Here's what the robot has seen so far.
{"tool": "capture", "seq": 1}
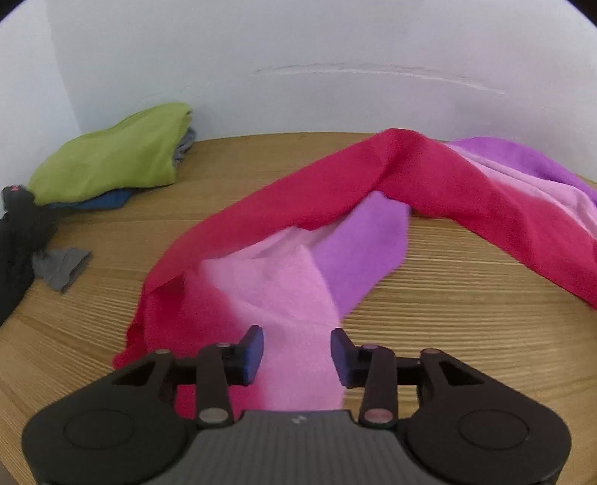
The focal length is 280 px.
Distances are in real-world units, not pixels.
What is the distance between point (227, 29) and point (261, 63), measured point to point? about 10.8 centimeters
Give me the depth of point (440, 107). about 46.9 centimeters
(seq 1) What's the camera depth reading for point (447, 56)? about 38.8 centimeters
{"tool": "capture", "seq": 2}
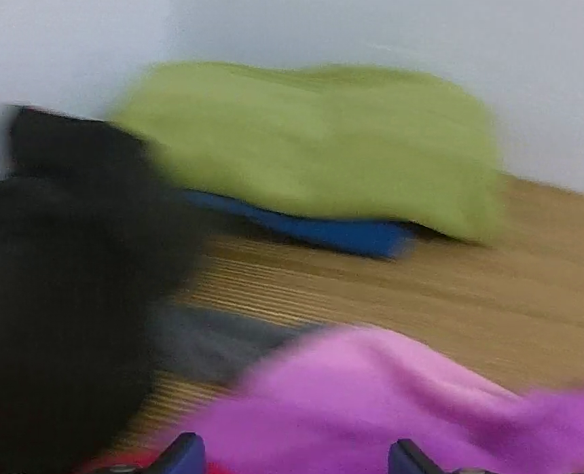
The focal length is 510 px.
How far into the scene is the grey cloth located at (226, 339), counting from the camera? about 35.0 centimeters
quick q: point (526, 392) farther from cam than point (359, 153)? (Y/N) N
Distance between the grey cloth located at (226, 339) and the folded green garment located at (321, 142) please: about 21.9 centimeters
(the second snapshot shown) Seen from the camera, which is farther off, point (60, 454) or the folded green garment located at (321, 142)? the folded green garment located at (321, 142)
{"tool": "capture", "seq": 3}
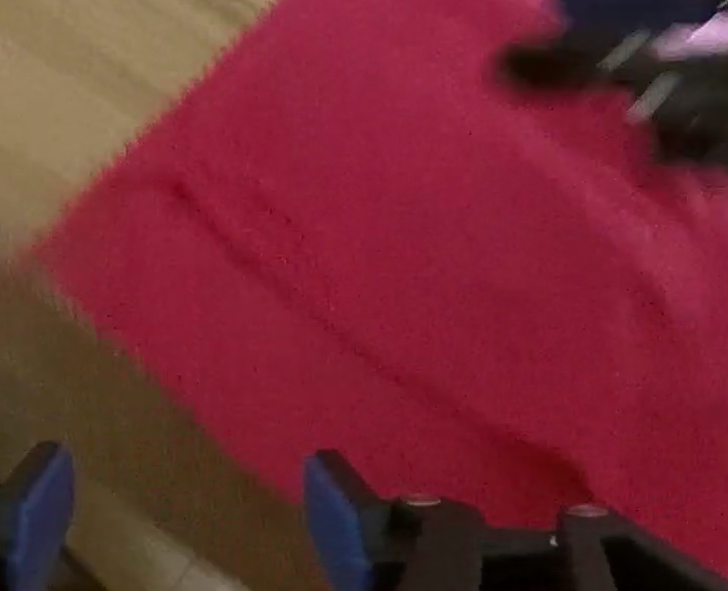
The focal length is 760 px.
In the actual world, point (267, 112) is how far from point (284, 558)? about 14.0 centimeters
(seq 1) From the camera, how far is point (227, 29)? about 43.0 centimeters
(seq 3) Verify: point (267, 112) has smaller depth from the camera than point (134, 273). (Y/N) N
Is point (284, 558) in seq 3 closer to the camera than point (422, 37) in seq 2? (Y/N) Y
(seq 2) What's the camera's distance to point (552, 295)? about 41.8 centimeters
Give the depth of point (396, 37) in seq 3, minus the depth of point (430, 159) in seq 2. -18.9 centimeters
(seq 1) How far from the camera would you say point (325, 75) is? about 48.5 centimeters
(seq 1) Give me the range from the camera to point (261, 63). about 48.3 centimeters
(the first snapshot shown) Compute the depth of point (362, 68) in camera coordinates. about 45.9 centimeters
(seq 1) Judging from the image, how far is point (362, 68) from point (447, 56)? about 17.3 centimeters
